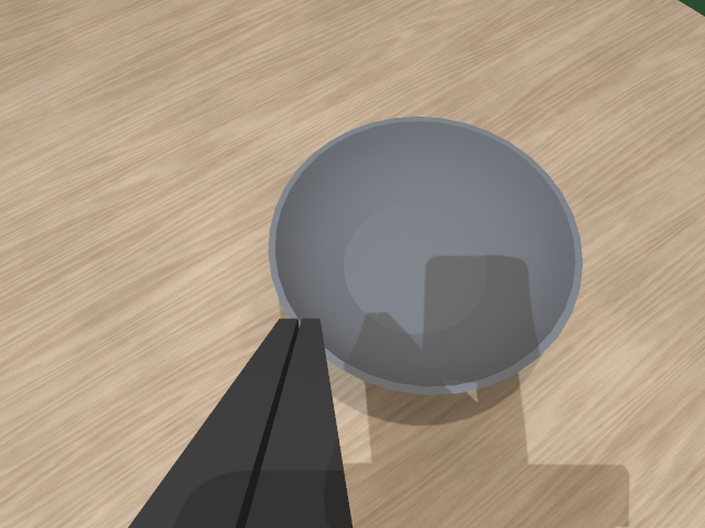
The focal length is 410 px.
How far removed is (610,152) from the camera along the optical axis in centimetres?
23.8

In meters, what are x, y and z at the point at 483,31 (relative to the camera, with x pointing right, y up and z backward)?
(0.090, 0.161, -0.284)

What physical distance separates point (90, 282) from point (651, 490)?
0.278m

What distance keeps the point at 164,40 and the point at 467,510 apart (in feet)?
1.121

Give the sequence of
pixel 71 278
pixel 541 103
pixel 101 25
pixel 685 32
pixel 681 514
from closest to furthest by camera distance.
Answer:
pixel 681 514 → pixel 71 278 → pixel 541 103 → pixel 685 32 → pixel 101 25

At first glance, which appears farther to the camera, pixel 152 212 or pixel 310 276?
pixel 152 212

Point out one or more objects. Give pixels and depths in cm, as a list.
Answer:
- bowl (426, 254): 21.2 cm

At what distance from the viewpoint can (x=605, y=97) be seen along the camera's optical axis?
25.5 centimetres

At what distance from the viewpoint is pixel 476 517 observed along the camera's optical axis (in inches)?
6.57

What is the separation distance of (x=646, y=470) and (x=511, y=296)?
88 millimetres

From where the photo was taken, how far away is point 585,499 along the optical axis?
0.551 ft

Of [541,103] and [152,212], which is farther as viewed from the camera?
[541,103]

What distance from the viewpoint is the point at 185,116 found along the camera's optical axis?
263 millimetres

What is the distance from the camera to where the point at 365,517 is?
16.8 centimetres

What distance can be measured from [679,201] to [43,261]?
0.347 metres

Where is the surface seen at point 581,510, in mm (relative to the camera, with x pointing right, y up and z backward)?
(93, -100, -166)

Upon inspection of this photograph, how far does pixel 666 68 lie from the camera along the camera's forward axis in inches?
10.36

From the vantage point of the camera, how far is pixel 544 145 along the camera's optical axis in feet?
0.794
